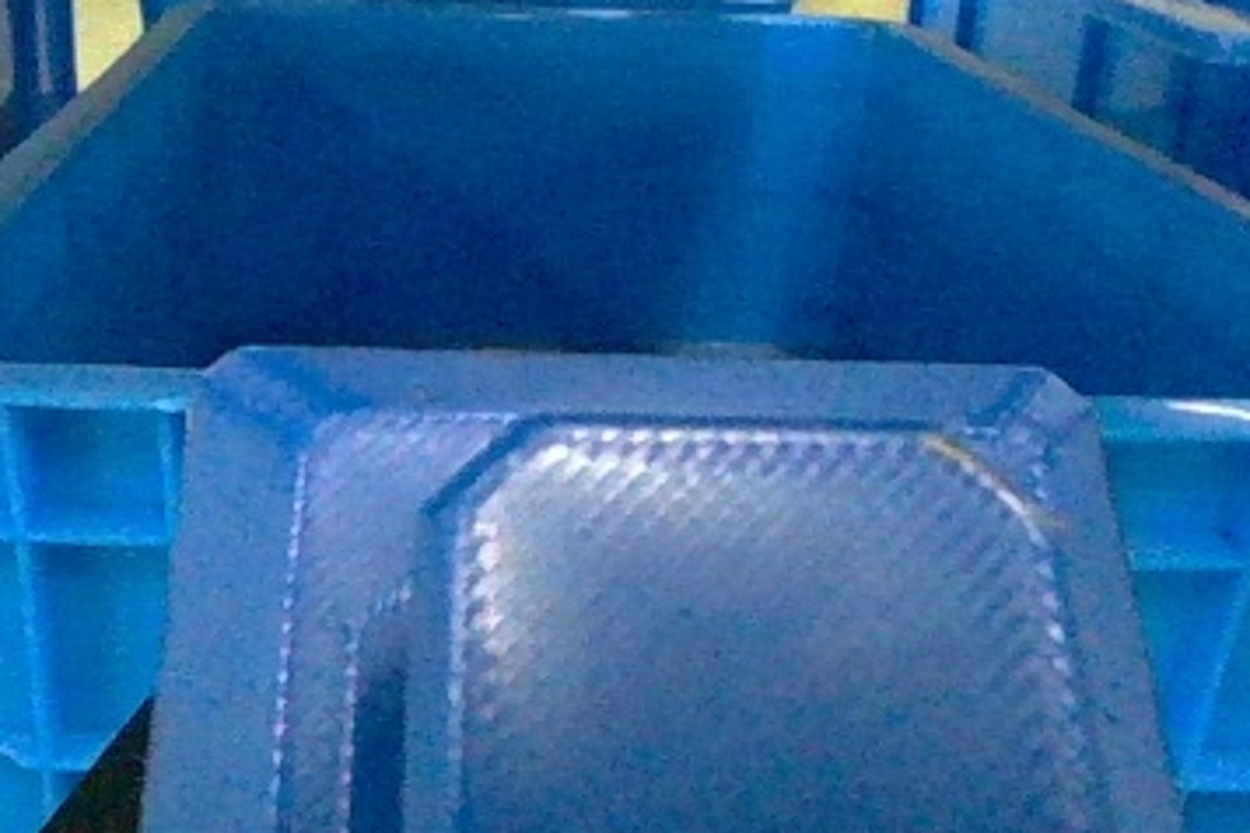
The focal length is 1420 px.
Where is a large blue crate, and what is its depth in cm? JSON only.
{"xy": [481, 586], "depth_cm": 6.2}
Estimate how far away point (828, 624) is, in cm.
6.3
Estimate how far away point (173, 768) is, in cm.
6.2
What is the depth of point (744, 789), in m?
0.061
